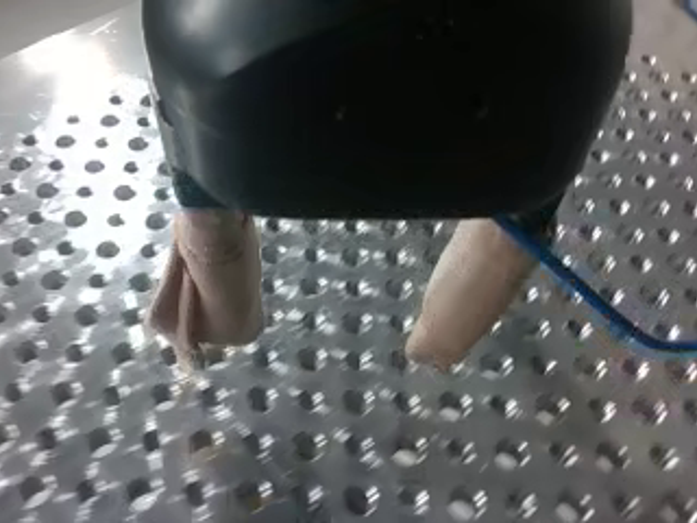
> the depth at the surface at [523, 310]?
22.0 cm
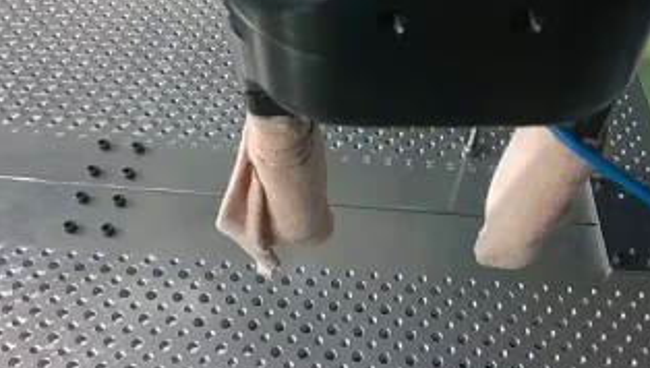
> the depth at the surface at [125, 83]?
63.9 cm
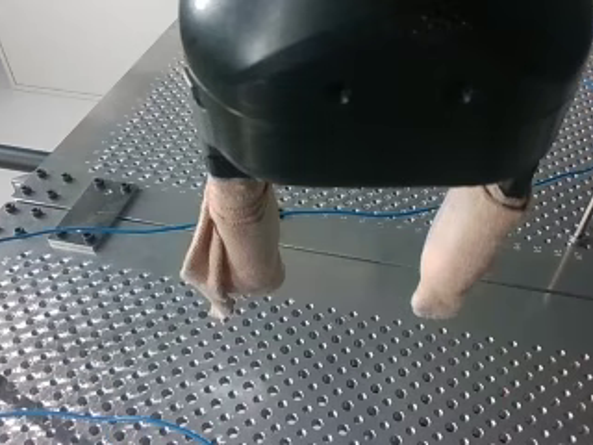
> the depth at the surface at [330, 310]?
50.7 cm
